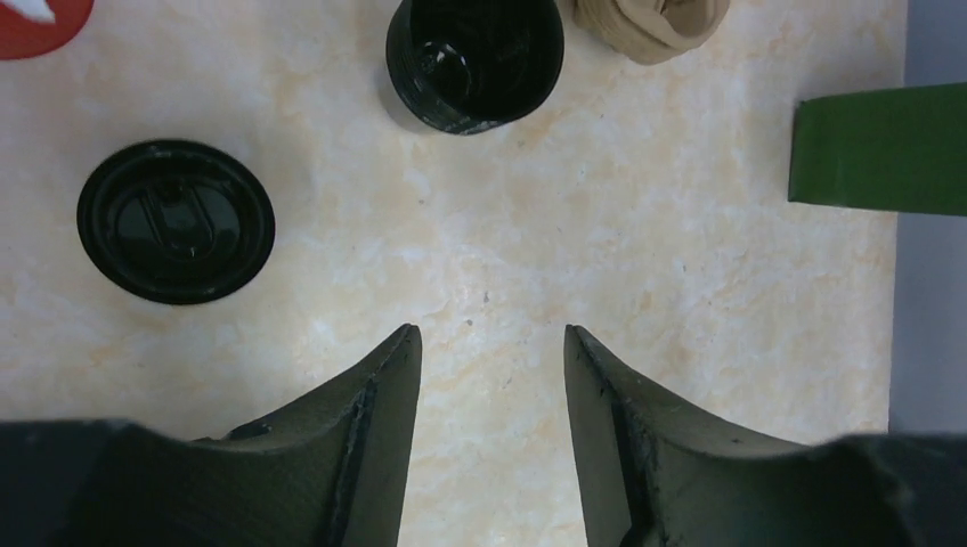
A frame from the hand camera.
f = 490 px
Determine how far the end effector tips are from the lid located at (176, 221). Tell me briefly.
approx 232 mm

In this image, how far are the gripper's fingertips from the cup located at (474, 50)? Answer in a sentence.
It's 239 mm.

